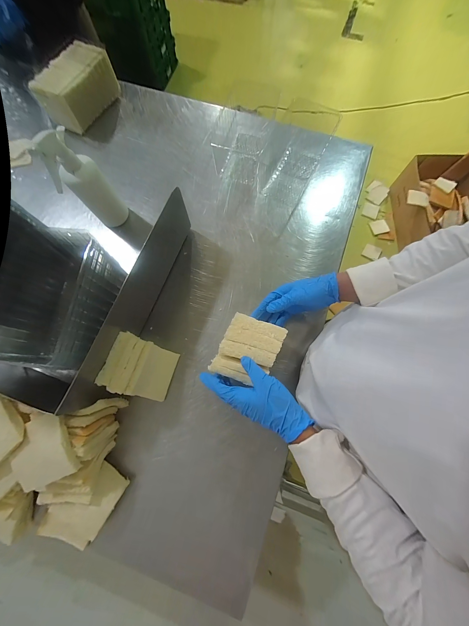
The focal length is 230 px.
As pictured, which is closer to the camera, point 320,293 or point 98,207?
point 320,293

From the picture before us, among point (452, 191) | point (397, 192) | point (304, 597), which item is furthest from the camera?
point (397, 192)

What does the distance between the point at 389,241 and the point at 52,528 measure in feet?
6.060

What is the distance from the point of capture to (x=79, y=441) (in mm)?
365

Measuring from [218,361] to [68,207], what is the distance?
1.810 ft

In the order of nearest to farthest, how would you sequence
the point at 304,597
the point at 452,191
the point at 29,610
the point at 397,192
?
the point at 29,610, the point at 304,597, the point at 452,191, the point at 397,192

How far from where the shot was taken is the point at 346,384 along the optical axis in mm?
300

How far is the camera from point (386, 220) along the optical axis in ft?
4.906

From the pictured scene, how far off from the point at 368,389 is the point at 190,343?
1.093 ft

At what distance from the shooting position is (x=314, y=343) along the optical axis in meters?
0.434

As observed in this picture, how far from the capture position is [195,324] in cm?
50.3

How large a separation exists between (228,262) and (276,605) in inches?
32.83

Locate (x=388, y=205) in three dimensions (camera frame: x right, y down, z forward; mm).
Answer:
(985, -688, 1501)

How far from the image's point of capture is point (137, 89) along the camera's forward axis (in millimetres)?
658

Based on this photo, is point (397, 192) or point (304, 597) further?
point (397, 192)

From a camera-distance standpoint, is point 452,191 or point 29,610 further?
point 452,191

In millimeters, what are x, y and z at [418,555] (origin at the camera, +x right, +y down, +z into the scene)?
(191, 251, 242)

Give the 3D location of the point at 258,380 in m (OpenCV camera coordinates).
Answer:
(0.037, 0.101, 0.351)

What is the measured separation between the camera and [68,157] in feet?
1.340

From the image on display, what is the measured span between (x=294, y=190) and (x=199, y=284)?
337 mm

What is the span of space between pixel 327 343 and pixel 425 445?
0.215 m

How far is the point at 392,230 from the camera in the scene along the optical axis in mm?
1479

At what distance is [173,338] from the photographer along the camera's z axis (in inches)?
19.38
